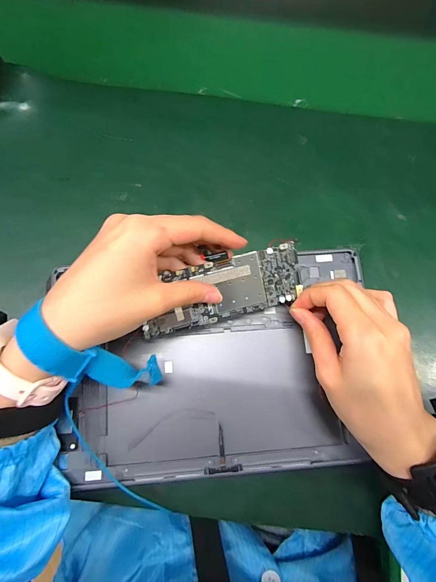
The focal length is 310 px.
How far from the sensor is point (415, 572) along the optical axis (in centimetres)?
20.2

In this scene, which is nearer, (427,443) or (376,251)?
(427,443)

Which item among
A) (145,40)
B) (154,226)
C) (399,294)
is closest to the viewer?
(154,226)

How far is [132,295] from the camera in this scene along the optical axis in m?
0.178

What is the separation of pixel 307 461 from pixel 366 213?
23.0 centimetres

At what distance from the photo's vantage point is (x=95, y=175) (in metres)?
0.313

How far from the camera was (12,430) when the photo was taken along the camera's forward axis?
182 mm

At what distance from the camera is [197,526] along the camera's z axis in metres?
0.362

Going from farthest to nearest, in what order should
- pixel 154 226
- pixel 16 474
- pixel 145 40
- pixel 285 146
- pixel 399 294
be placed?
pixel 145 40
pixel 285 146
pixel 399 294
pixel 16 474
pixel 154 226

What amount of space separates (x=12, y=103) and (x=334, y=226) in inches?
13.83

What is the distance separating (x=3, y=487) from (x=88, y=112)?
1.071ft

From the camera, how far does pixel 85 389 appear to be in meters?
0.241

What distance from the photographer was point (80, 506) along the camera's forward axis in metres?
0.396

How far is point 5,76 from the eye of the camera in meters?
0.319

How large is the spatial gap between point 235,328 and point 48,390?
5.44 inches

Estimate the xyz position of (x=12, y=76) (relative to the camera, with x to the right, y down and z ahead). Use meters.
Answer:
(-0.212, -0.221, 0.320)

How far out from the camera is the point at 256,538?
14.06 inches

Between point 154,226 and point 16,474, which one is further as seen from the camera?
point 16,474

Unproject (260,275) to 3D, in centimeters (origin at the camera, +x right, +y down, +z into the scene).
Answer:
(3.2, -1.2, 23.2)

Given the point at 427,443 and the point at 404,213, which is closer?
the point at 427,443

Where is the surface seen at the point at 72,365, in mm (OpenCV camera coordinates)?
(-87, 45, 185)

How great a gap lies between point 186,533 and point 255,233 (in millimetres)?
346

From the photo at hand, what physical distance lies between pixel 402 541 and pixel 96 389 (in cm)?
24.6
